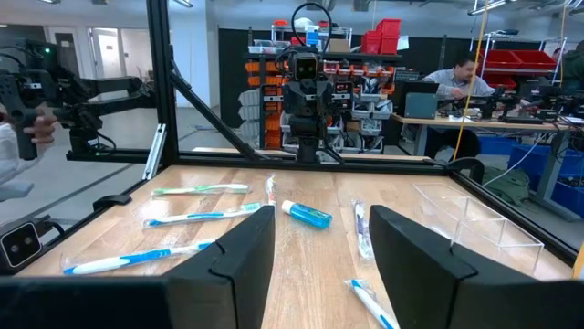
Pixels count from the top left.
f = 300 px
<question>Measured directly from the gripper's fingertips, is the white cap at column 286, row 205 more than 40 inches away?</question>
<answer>No</answer>
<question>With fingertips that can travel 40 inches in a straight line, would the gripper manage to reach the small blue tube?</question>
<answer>Yes</answer>
